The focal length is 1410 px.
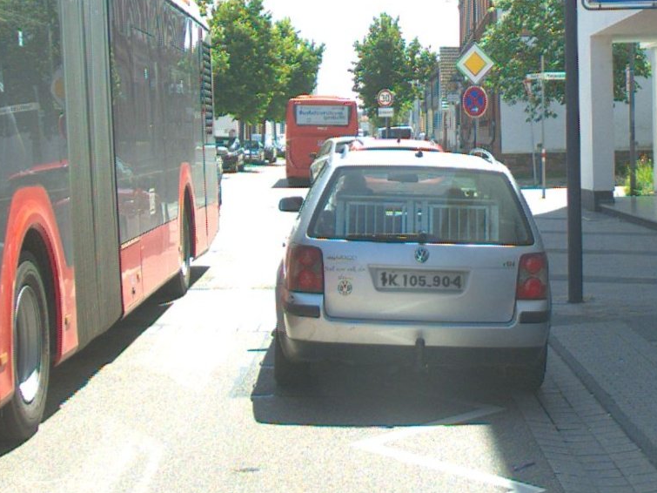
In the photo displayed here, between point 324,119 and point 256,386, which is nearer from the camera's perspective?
point 256,386

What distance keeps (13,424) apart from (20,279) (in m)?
0.96

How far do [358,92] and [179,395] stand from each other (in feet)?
140

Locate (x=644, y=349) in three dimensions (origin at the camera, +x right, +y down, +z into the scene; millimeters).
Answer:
(2281, 712, 10107)

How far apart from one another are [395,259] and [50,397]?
6.69 ft

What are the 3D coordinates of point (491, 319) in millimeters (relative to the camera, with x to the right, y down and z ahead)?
(925, 392, 7987)

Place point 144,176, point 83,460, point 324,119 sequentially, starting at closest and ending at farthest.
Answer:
point 83,460 < point 144,176 < point 324,119

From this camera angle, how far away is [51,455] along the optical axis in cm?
723

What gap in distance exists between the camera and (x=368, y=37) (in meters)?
50.6

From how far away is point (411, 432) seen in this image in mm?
7755

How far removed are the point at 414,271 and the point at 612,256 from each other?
9481mm

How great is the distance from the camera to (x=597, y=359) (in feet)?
32.6

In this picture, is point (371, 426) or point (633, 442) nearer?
point (633, 442)

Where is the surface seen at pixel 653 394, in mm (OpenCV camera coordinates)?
(1973, 855, 8532)

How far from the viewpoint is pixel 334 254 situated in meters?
8.05

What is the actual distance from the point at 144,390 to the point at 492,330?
7.90ft

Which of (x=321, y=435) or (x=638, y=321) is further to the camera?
(x=638, y=321)

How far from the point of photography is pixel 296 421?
26.0ft

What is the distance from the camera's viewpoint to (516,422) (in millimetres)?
7830

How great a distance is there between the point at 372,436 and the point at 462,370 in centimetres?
69

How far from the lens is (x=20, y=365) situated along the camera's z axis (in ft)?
23.8

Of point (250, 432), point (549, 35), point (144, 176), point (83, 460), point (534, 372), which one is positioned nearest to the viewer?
point (83, 460)

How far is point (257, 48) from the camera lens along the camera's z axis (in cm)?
7343
